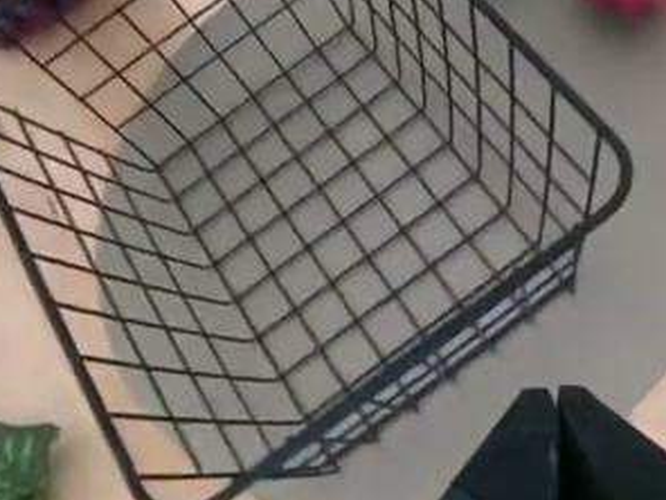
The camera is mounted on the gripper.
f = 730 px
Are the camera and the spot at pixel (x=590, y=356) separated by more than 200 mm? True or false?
true

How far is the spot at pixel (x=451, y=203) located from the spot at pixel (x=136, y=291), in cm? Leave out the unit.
20

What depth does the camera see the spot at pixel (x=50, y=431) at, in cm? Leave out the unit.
44

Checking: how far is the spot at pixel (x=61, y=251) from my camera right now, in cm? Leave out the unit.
50

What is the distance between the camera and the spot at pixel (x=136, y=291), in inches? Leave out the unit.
18

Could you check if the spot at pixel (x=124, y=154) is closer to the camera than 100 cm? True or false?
true

